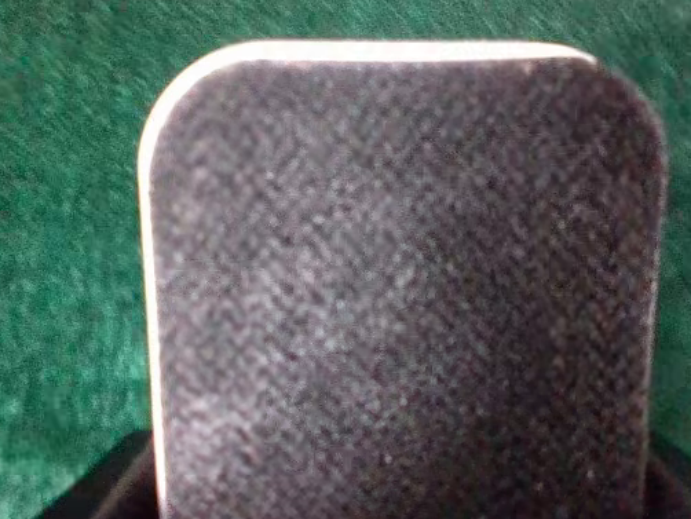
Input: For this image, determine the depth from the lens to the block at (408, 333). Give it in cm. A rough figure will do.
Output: Approximately 9 cm
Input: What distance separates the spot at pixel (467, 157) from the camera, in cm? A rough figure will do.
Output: Approximately 8 cm
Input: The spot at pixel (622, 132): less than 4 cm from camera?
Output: No
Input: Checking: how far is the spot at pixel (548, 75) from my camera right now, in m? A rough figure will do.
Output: Approximately 0.08 m
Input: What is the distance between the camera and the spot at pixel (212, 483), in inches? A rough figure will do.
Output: Approximately 3 in
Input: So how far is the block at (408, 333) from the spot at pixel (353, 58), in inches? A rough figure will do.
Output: Approximately 1 in
